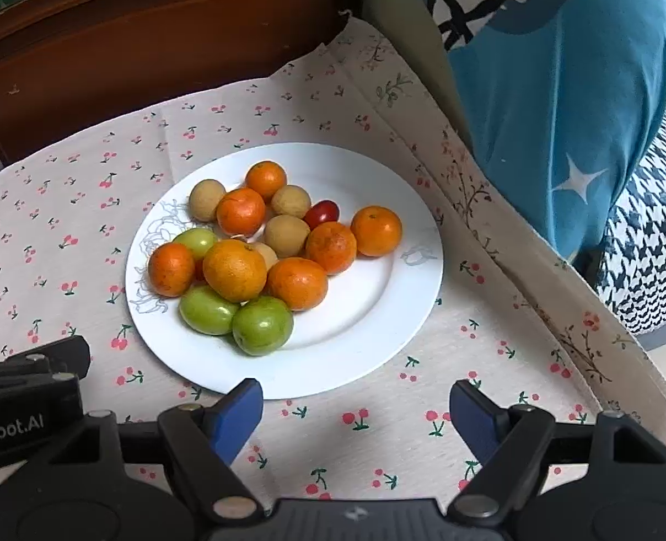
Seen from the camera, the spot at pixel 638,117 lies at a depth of 14 cm.
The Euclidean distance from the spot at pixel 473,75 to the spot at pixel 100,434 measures 22 cm.
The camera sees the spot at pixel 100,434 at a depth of 7 cm.
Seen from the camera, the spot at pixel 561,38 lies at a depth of 13 cm.
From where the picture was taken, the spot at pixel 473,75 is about 19 cm away.
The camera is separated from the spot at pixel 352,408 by 21 cm.
